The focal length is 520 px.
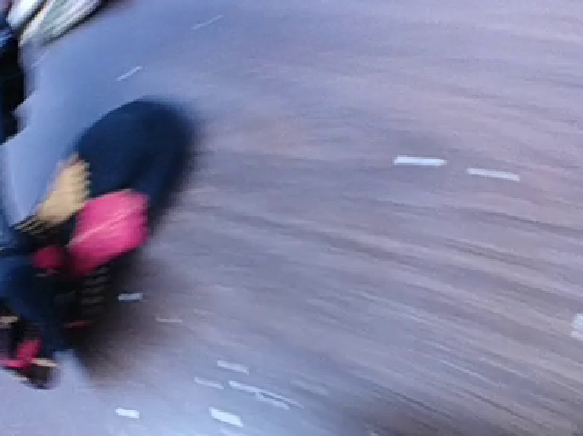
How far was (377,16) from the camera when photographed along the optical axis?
0.171 meters

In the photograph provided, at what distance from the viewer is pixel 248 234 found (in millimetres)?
162

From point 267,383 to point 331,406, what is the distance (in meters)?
0.021

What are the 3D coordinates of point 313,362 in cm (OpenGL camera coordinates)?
(0.6, -3.8, -13.4)

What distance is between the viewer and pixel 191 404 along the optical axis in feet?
0.486

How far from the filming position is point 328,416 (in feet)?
0.413

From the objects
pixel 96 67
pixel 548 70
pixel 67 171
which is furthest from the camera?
pixel 96 67

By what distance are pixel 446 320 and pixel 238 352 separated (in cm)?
6.1

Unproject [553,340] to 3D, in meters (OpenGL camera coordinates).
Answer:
(0.059, -0.028, -0.105)

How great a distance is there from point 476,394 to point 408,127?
7.7 centimetres

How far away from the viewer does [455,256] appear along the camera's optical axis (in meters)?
0.125

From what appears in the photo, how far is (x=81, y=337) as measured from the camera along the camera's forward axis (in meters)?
0.186

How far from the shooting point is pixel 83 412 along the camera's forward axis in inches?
6.71

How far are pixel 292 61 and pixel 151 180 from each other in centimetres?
6.7

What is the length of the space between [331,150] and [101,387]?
0.115 m

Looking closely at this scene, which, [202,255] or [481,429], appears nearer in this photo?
[481,429]

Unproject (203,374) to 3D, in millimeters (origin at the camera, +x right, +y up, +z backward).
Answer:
(-27, -47, -151)

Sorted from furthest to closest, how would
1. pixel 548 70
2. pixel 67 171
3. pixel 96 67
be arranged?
pixel 96 67 > pixel 67 171 > pixel 548 70

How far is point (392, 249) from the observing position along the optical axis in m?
0.135

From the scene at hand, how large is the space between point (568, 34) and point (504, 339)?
9.0 centimetres

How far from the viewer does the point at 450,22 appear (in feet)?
0.503

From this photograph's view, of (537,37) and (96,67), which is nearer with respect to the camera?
(537,37)
